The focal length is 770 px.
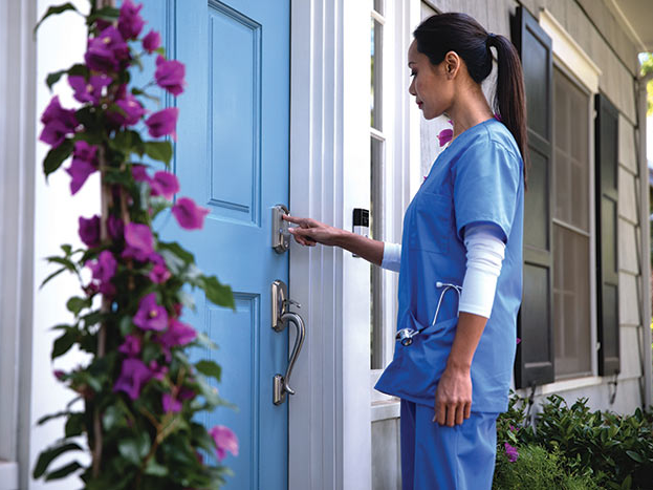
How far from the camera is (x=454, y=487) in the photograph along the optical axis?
1.65 m

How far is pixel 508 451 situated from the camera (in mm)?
2662

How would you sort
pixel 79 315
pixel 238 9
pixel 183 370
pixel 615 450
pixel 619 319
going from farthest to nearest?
pixel 619 319 > pixel 615 450 > pixel 238 9 > pixel 79 315 > pixel 183 370

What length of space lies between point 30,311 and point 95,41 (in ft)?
1.55

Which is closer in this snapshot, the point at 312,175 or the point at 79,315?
the point at 79,315

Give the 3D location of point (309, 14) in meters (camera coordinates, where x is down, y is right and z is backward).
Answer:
(-0.66, -0.05, -2.22)

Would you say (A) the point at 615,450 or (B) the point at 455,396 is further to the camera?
(A) the point at 615,450

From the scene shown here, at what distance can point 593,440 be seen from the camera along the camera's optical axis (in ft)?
10.7

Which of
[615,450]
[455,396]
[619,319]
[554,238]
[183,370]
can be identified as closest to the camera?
[183,370]

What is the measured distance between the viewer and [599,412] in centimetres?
363

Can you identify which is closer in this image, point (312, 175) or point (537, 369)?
point (312, 175)

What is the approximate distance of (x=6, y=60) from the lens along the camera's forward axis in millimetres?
1320

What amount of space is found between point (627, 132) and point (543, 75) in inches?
93.4

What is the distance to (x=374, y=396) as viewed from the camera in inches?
97.1

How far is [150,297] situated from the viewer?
0.98 meters

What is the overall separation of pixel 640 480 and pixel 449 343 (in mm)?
1946

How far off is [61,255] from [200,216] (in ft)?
1.24

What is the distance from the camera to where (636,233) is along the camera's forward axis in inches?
243

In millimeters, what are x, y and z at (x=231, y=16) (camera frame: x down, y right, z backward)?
(-588, -245, -1987)

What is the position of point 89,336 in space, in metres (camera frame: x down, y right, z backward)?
(0.12, -0.32, -1.05)

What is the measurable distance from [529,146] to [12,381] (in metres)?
2.95

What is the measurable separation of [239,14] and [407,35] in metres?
0.80

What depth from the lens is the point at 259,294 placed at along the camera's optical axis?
2.03 metres
